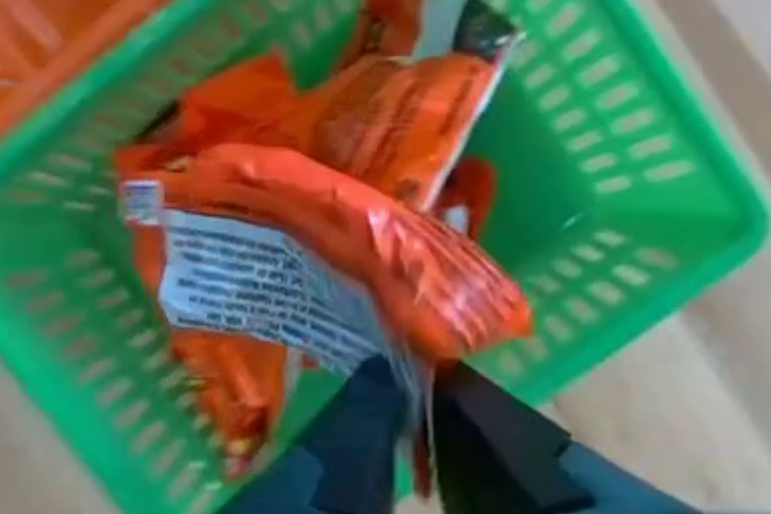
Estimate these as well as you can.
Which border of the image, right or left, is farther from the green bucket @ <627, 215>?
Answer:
left
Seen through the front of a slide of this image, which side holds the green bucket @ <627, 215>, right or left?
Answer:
right
